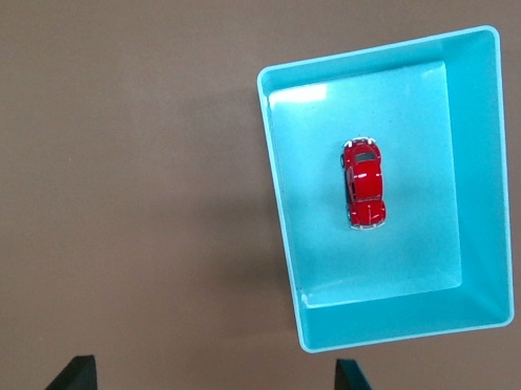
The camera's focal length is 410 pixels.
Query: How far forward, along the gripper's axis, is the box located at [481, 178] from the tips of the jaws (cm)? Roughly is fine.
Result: Still 31 cm.
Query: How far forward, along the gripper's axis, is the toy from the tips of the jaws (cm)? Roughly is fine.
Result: Still 34 cm.
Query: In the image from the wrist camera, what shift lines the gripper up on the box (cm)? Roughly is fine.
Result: Correction is 28 cm to the right and 7 cm up.
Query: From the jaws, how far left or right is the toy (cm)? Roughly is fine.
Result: About 16 cm to the right, I think.
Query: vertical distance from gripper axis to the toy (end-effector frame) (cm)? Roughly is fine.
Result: It's 7 cm up.
